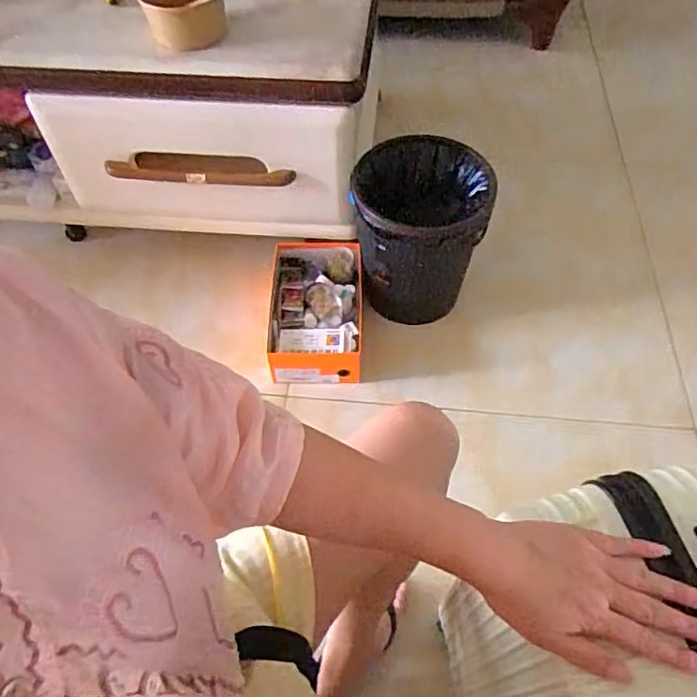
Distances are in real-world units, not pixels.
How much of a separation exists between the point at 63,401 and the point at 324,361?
2.691 feet

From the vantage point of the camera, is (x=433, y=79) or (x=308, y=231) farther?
(x=433, y=79)

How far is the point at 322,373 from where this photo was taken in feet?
3.629

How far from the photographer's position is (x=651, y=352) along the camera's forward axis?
3.778 feet

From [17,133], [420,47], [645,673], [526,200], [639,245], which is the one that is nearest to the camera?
[645,673]

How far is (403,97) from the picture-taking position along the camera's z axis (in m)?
1.604

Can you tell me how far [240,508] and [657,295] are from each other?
1.151 metres

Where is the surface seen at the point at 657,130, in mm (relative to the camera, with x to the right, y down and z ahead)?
(881, -621, 1645)

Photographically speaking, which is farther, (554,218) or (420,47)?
(420,47)

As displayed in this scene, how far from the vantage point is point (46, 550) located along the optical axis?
24.4 centimetres

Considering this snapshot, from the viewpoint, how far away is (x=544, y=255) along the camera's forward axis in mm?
1386

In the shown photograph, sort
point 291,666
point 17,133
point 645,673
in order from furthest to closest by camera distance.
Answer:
point 17,133 > point 291,666 > point 645,673

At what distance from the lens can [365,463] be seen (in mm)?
456

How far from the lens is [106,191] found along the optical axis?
1.110m

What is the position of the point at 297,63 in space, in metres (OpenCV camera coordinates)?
(-0.082, -0.458, 0.926)

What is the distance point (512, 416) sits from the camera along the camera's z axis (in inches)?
43.59

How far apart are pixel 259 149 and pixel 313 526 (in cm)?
77.2

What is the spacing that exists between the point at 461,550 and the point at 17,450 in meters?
0.313

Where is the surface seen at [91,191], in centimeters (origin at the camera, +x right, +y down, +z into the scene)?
(-49.4, -30.2, 110.9)

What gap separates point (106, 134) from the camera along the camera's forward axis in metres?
1.010

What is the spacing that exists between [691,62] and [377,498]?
1.939 meters

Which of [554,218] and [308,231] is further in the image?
[554,218]

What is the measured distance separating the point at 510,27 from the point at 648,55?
0.450 m
